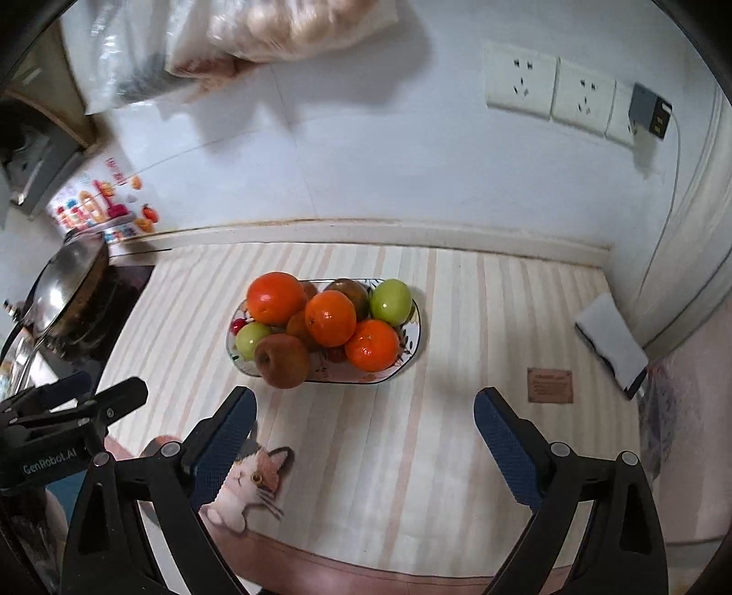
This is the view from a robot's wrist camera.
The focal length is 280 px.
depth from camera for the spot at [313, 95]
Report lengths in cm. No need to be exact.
29 cm.

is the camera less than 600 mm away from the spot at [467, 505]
Yes.

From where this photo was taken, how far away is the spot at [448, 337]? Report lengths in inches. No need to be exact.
15 in.

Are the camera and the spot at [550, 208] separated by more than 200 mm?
Yes.

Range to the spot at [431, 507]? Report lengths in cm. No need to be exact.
26 cm.

